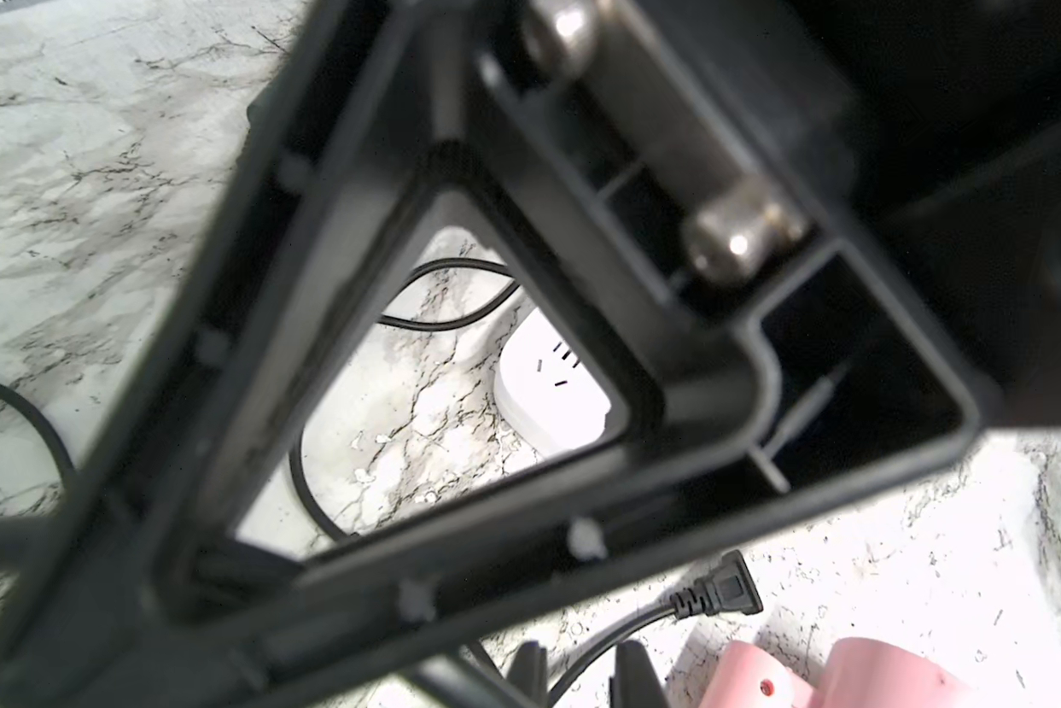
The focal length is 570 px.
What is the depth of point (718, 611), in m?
0.264
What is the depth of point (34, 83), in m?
0.319
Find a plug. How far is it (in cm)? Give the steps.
Location: (719, 593)
Opposite edges: (674, 613), (752, 578)
Span in the image = √((752 - 674)² + (613 - 578)²) = 85 px
Real span ≈ 4.0 cm
Depth = focal length × real span / span in the image = 570 × 4.0 / 85 = 26.8 cm
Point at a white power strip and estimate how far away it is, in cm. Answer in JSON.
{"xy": [548, 394], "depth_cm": 27.2}
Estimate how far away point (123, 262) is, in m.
0.283
